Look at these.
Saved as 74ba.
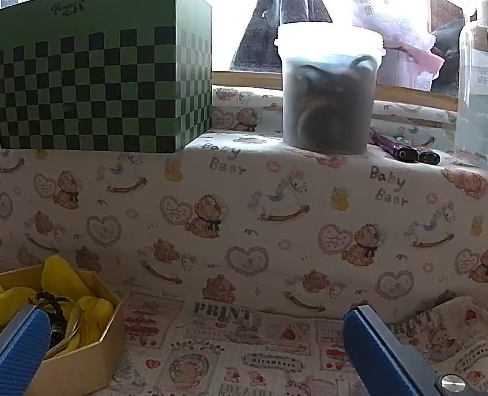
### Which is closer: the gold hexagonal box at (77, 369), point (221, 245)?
gold hexagonal box at (77, 369)

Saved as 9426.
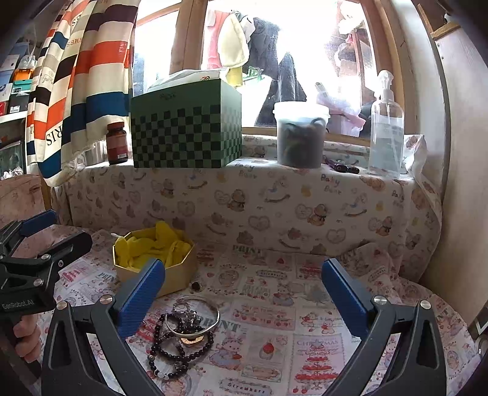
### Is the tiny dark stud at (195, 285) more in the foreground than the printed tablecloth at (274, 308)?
no

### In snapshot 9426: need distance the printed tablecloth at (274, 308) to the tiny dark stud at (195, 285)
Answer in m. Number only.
0.11

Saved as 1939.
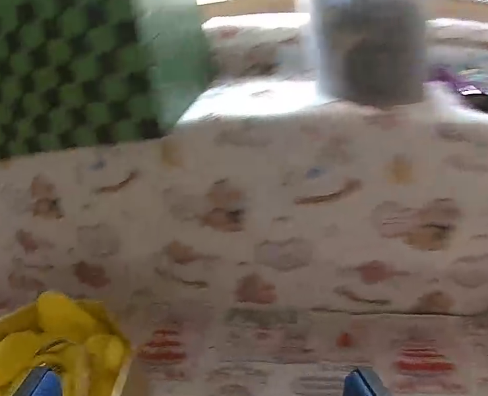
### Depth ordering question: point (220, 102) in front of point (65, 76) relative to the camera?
no

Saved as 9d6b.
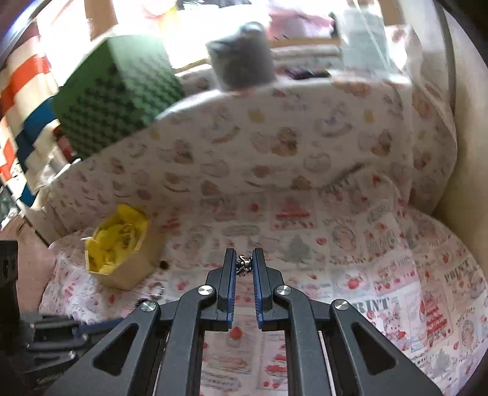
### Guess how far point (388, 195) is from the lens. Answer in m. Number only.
0.17

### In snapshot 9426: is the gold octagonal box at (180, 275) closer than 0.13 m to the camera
no

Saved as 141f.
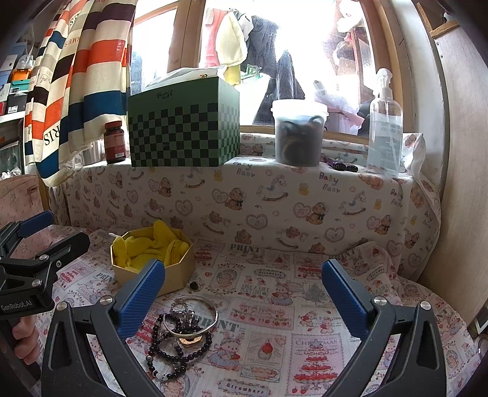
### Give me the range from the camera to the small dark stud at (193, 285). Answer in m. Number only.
0.23

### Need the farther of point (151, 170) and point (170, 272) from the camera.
point (151, 170)

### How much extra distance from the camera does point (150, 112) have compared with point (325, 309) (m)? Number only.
0.06

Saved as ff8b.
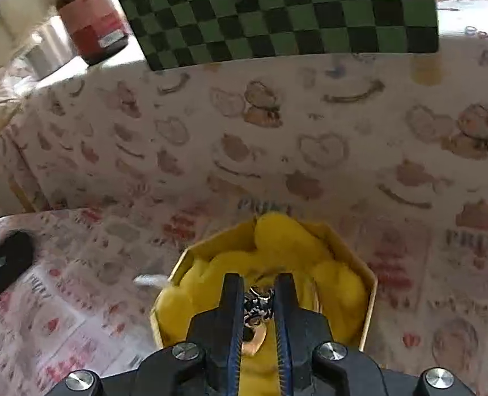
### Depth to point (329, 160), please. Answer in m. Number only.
0.23

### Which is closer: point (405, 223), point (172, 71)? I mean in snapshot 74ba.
point (172, 71)

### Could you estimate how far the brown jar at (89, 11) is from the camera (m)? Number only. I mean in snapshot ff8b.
0.27

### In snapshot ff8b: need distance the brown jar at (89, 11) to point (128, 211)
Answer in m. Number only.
0.21

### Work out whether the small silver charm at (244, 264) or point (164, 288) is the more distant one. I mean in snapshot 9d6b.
point (164, 288)

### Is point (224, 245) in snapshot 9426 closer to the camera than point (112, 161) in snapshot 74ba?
no

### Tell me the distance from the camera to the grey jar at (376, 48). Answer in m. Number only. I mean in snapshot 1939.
0.21

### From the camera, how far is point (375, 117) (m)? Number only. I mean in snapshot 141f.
0.25

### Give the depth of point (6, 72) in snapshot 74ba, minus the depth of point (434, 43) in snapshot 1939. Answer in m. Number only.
-0.05

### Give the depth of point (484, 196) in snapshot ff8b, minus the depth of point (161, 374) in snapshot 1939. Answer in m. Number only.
-0.06

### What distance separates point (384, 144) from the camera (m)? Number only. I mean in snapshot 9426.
0.26

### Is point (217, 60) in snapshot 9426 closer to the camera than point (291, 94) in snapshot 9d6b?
no

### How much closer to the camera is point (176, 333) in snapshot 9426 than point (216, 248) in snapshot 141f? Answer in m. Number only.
0.17

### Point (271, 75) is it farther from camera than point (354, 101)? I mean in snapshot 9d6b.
yes

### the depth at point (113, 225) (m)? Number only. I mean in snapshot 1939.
0.27

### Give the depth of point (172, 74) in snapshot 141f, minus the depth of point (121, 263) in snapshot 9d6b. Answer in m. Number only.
0.09

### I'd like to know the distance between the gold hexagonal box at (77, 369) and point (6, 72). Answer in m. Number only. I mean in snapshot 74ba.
0.25

